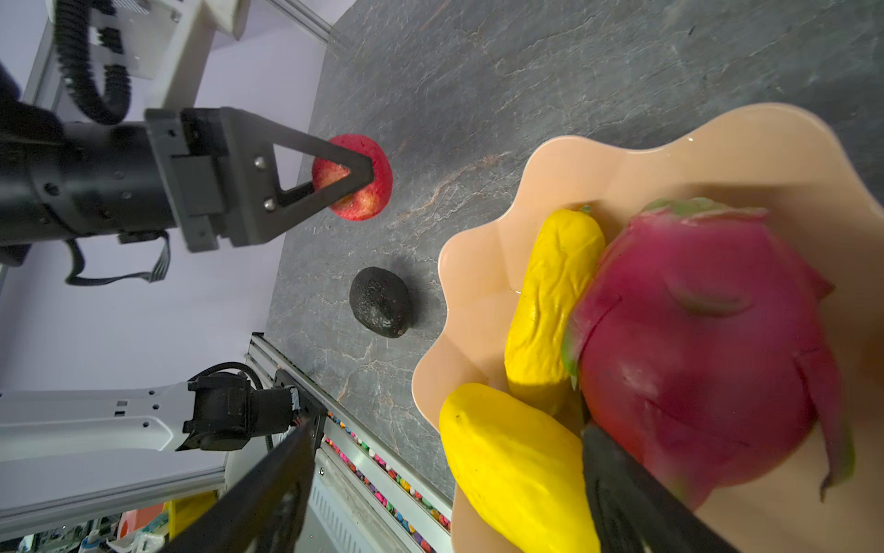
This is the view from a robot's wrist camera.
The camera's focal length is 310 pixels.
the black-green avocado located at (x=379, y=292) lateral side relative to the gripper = Left
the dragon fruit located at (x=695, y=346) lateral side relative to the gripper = Right
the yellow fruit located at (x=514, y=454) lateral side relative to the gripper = Right
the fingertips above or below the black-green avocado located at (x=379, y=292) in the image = Below
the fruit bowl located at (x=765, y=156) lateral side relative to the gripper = Right
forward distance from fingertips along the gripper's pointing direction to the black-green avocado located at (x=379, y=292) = 22 cm
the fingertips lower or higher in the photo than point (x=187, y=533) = Higher
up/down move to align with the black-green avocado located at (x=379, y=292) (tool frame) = Down: 8 cm
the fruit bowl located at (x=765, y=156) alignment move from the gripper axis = Right: 13 cm, then up: 7 cm
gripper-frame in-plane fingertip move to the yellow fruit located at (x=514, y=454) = Right: 3 cm, then down: 5 cm
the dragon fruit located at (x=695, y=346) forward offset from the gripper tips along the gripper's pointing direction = 2 cm
